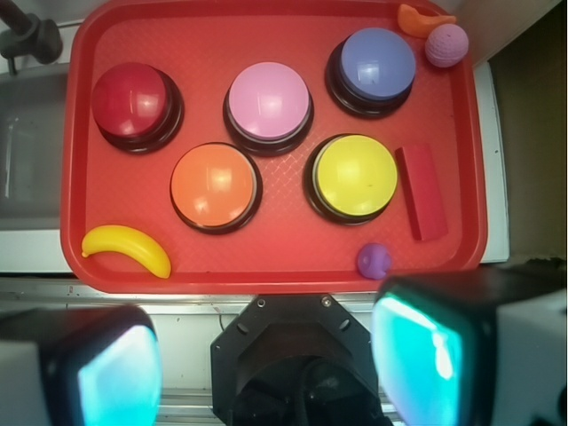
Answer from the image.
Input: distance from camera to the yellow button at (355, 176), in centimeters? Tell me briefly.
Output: From the lens, the yellow button at (355, 176) is about 25.0 centimeters away.
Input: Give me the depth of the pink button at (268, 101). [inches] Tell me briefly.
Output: The distance from the camera to the pink button at (268, 101) is 10.1 inches.
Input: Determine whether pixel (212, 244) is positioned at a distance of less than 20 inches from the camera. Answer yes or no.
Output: yes
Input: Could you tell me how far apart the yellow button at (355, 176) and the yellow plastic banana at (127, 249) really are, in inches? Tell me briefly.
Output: The yellow button at (355, 176) and the yellow plastic banana at (127, 249) are 8.4 inches apart.
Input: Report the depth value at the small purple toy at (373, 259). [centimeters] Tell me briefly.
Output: Measured from the camera, the small purple toy at (373, 259) is 25.7 centimeters away.
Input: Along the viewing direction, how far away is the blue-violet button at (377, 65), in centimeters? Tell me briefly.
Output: The camera is separated from the blue-violet button at (377, 65) by 25.8 centimeters.
